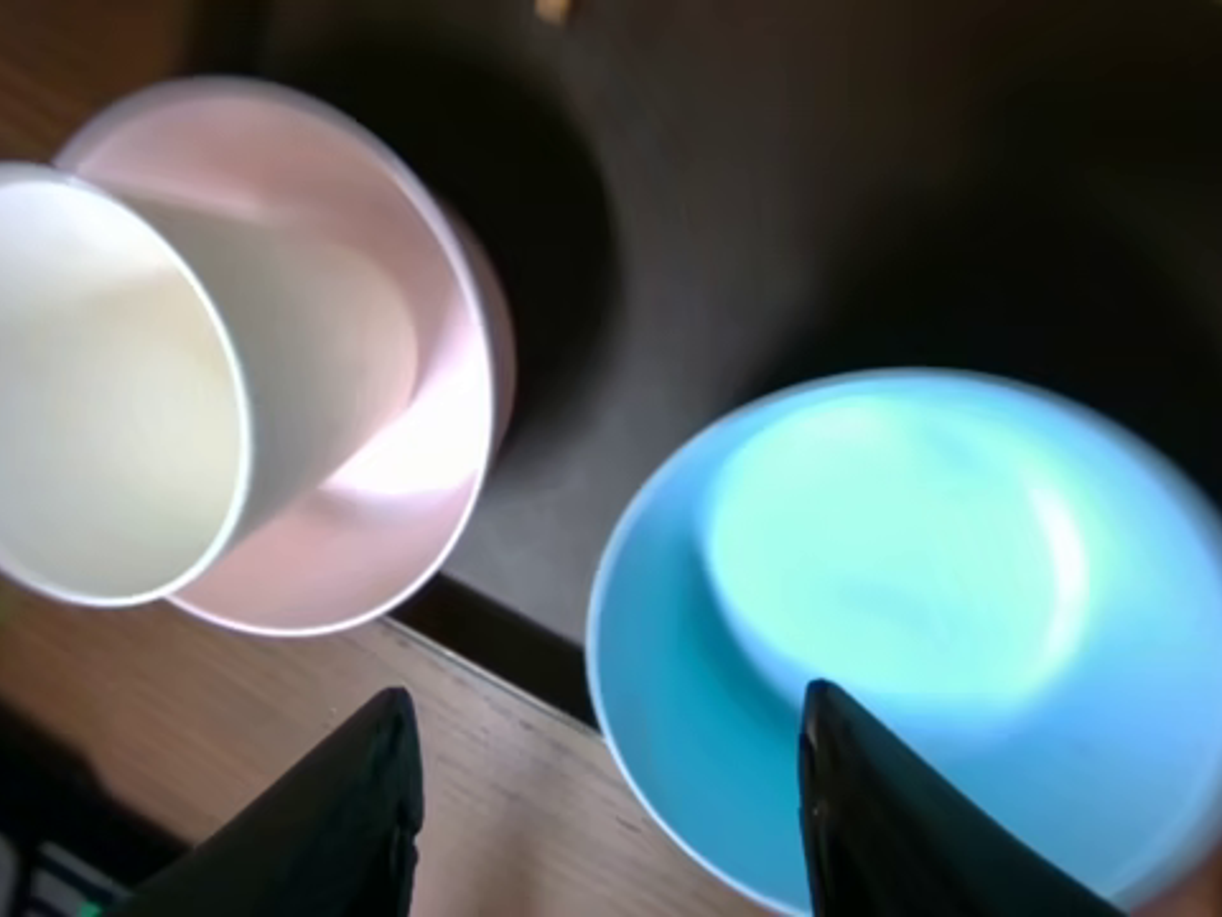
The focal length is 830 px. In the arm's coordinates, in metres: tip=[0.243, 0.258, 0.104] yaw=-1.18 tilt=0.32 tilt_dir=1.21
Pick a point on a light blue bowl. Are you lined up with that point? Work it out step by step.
Light blue bowl: at (1085, 696)
Going straight down, the gripper lands at: (697, 518)
Gap right in the picture ~ 0.087 m
Gap up in the picture ~ -0.037 m
Picture right, in the arm's axes = (cos(yaw), sin(yaw)) = (cos(-1.18), sin(-1.18)) = (0.381, -0.925)
Picture up, in the arm's axes = (-sin(yaw), cos(yaw)) = (0.925, 0.381)
Move = gap right * picture right + gap up * picture up = 0.087 * (0.381, -0.925) + (-0.037) * (0.925, 0.381) = (-0.001, -0.095) m
New position = tip + move = (0.243, 0.258) + (-0.001, -0.095) = (0.242, 0.163) m
Distance to move = sqrt((-0.001)**2 + (-0.095)**2) = 0.095 m
Lined up (within 0.02 m)? 0.095 >= 0.02, so no
